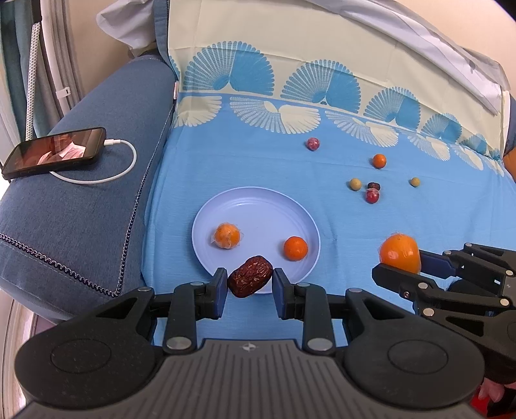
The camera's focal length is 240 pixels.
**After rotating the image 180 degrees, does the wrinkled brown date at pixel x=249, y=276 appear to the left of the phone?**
yes

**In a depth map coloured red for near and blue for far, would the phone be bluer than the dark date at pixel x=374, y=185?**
no

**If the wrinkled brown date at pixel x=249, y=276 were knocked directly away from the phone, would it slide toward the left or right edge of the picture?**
right

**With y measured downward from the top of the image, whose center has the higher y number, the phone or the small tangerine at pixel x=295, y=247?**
the small tangerine

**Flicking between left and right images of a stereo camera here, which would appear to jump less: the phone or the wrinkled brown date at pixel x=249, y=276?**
the phone

